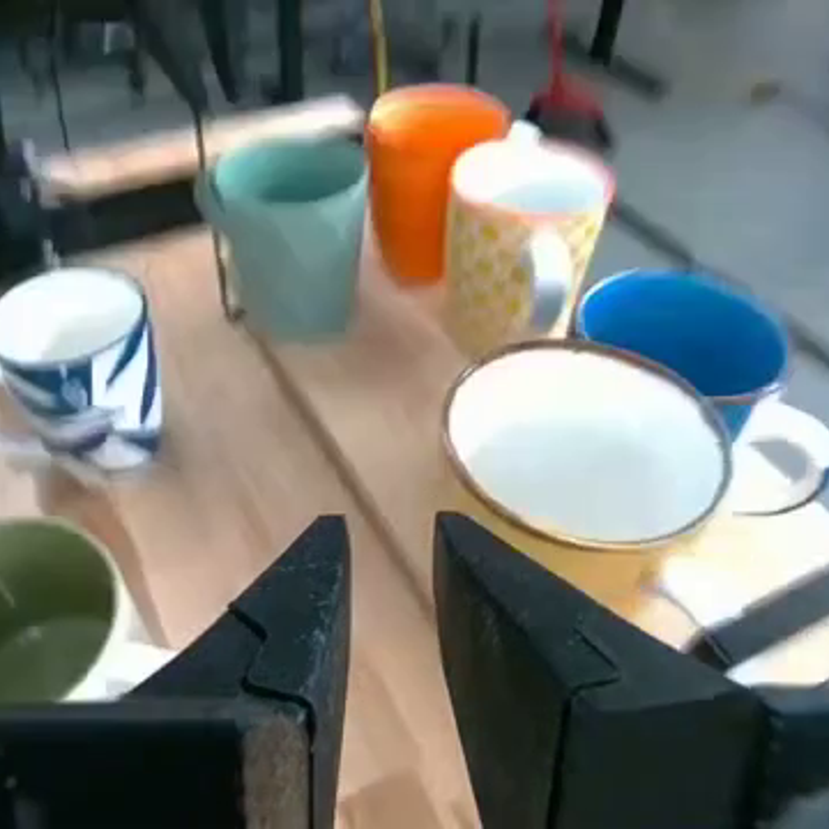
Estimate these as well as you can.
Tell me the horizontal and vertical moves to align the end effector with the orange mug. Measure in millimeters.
right by 58 and up by 50
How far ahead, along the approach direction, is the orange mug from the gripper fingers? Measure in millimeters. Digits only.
389
